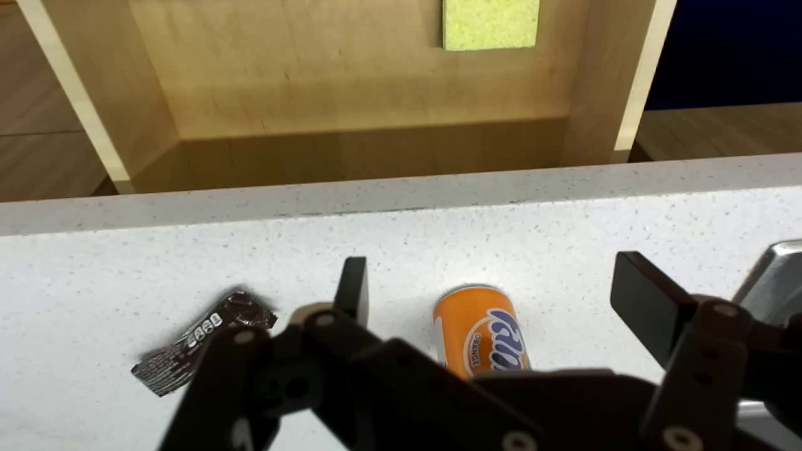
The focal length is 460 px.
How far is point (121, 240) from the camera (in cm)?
27.3
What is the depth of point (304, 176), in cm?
42.9
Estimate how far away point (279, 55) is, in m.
0.359
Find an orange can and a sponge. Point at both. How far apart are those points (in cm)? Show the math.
Orange can: at (477, 331), depth ≈ 28.0 cm
Sponge: at (485, 24), depth ≈ 33.1 cm
Difference in the image plane ≈ 21.0 cm
Depth difference = 33.1 − 28.0 = 5.1 cm
Distance = √(difference in the image plane² + depth difference²) = √(21.0² + 5.1²) = 21.6 cm
